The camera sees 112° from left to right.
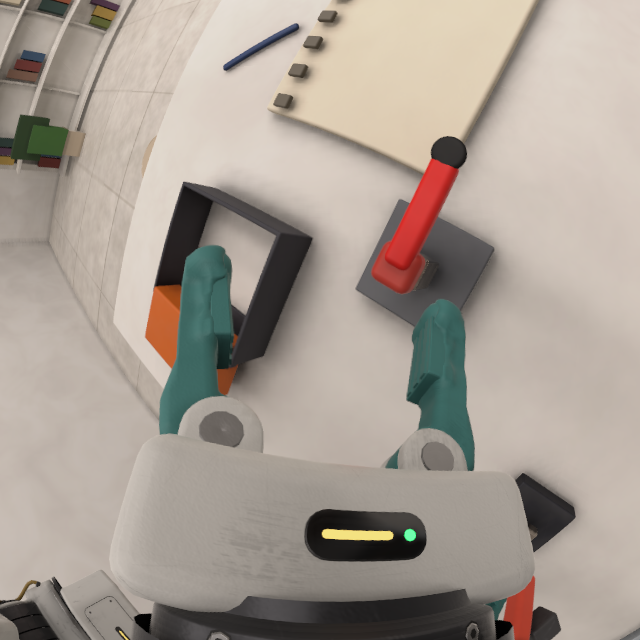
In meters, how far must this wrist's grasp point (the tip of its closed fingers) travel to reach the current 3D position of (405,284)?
0.09

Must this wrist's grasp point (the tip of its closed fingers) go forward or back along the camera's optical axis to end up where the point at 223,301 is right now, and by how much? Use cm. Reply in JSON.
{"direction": "back", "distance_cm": 3.0}

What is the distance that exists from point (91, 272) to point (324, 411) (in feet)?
9.49

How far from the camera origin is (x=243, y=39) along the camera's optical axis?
1.118 feet

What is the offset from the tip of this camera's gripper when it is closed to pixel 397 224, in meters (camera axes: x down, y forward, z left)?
(-0.070, 0.139, -0.061)

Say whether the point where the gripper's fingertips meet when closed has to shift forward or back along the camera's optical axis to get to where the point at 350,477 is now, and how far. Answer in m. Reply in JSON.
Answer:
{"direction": "back", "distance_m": 0.075}

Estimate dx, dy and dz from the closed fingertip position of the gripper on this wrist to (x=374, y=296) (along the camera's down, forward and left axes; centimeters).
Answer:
(-1.1, 15.9, -4.4)

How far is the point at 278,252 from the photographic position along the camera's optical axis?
0.956 ft

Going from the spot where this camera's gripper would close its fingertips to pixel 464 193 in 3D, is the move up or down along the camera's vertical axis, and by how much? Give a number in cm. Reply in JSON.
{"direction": "up", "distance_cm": 9.7}

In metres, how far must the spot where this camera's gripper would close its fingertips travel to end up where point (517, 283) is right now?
0.19

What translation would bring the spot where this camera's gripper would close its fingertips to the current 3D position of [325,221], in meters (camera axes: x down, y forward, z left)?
(-0.088, 0.194, -0.002)

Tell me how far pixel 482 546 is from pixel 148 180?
1.995ft

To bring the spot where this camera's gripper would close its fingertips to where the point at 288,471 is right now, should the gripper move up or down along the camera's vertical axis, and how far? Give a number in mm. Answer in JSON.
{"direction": "down", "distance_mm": 33}

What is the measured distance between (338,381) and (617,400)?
10.74 inches

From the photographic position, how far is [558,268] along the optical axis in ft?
0.70

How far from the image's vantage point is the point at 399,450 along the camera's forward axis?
0.07m

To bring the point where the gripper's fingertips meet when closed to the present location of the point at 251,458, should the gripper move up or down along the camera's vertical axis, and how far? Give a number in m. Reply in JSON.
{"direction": "down", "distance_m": 0.031}

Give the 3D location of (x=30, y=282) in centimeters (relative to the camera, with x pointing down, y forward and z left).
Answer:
(-38.5, 242.7, 297.1)

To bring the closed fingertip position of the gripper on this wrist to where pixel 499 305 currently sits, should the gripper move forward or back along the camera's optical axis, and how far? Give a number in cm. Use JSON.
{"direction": "forward", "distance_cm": 12.0}

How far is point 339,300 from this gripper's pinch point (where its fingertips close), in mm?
198
